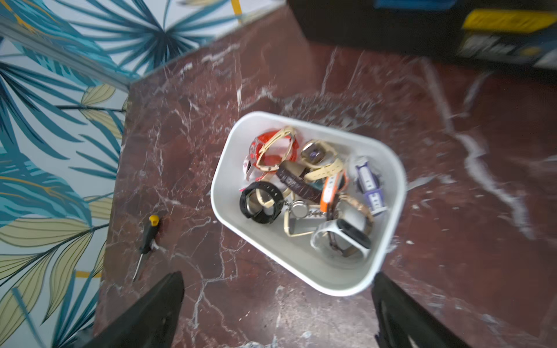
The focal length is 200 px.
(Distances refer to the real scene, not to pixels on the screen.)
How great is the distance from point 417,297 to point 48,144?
866 millimetres

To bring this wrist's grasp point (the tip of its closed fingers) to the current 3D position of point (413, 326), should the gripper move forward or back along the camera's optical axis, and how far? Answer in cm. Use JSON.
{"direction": "back", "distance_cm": 2.8}

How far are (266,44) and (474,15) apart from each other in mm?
311

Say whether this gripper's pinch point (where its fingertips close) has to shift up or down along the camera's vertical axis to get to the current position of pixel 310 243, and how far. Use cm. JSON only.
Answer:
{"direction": "down", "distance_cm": 4.2}

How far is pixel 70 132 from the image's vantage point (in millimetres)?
575

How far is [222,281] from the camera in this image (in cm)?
35.3

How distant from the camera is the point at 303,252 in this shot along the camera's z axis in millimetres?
264

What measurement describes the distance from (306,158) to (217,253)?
0.782 ft

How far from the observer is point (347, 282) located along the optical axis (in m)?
0.208

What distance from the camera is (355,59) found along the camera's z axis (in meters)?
0.300

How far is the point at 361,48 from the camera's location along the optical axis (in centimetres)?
29.3

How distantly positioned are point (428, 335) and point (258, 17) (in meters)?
0.508

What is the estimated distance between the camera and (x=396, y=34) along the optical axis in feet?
0.776

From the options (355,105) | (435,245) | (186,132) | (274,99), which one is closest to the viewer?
(435,245)

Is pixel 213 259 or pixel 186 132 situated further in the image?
pixel 186 132

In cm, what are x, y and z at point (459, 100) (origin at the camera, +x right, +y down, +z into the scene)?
(22.1, -7.9, 23.3)

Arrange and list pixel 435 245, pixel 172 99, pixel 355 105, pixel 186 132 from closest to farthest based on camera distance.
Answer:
pixel 435 245 → pixel 355 105 → pixel 186 132 → pixel 172 99

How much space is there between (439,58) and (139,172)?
26.14 inches

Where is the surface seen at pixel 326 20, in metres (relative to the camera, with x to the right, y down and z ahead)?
(0.073, -0.192, 0.267)

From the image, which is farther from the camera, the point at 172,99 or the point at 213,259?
the point at 172,99

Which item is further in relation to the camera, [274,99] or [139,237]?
[139,237]

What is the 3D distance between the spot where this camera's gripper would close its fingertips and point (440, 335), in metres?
0.062

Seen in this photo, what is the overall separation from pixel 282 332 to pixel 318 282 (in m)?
0.136

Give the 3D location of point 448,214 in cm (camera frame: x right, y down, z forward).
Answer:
(19.8, 4.6, 22.2)

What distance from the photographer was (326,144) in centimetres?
26.8

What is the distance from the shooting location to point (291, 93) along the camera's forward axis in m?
0.347

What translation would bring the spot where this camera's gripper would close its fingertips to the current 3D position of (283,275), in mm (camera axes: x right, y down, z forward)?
(15, 99, 206)
